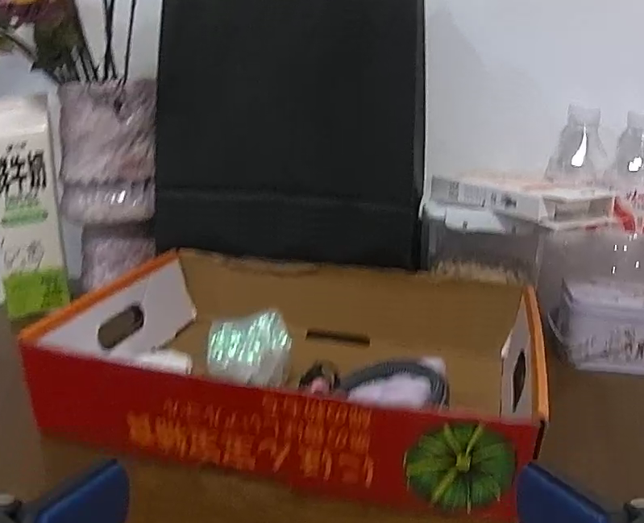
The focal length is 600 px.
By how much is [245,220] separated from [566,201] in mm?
286

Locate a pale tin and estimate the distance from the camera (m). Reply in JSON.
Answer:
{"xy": [613, 334], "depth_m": 0.471}

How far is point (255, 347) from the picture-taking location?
410 mm

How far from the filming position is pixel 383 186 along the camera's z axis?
0.514 m

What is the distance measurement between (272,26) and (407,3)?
123 mm

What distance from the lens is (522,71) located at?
0.567 meters

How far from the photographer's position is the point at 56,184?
57.6 cm

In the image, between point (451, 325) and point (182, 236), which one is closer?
point (451, 325)

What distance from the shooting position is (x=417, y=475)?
0.298m

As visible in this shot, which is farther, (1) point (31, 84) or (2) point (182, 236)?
(1) point (31, 84)

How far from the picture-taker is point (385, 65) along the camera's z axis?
1.590ft

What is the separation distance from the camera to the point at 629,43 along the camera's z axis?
52.8cm

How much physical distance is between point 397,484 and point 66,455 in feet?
0.702

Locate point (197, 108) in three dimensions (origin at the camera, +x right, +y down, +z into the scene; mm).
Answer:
(-116, -146, 545)

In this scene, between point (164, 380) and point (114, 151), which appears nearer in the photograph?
point (164, 380)

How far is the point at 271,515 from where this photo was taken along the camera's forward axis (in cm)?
30.6

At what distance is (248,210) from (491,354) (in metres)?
0.254

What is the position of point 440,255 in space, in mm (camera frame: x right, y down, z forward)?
(106, -7, 533)
